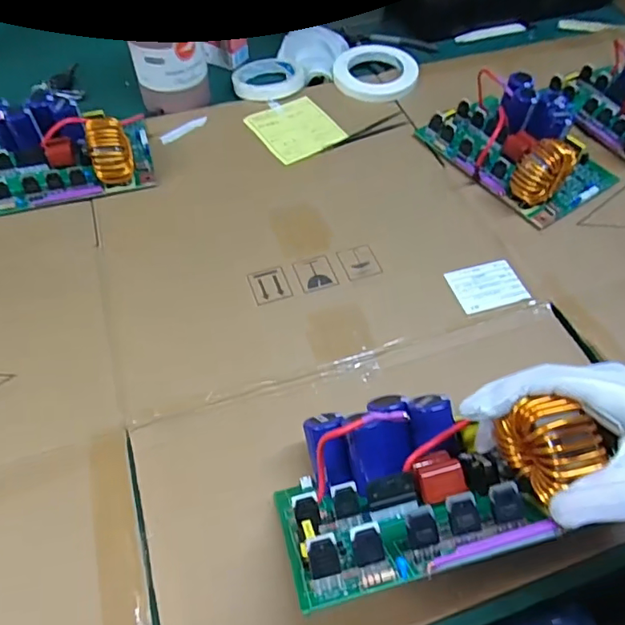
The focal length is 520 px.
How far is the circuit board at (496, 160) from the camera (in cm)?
58.9
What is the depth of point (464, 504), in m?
0.30
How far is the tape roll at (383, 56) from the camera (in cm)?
70.4
